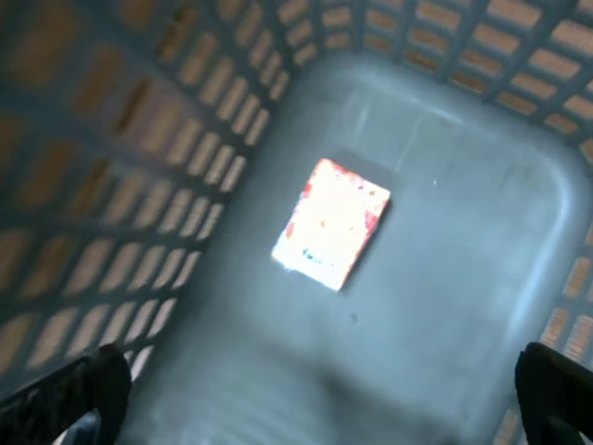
Q1. Estimate how far from the lens the red-and-white packet seen at x=332, y=223 is. (Unit: inches)
A1. 9.6 inches from the camera.

